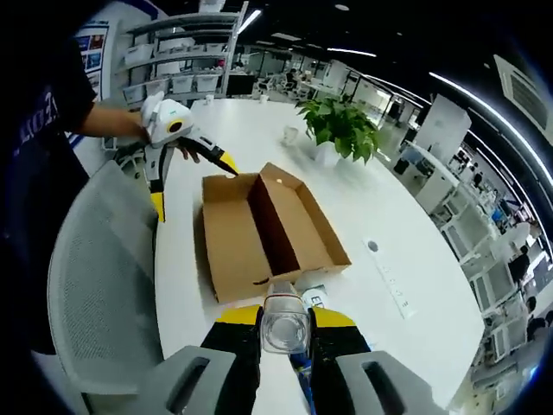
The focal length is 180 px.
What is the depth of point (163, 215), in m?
0.236
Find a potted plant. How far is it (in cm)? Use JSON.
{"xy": [334, 120], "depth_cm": 59.7}
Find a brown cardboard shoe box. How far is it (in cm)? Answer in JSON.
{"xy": [270, 233], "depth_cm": 42.4}
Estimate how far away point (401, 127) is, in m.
4.387
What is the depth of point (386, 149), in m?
4.013
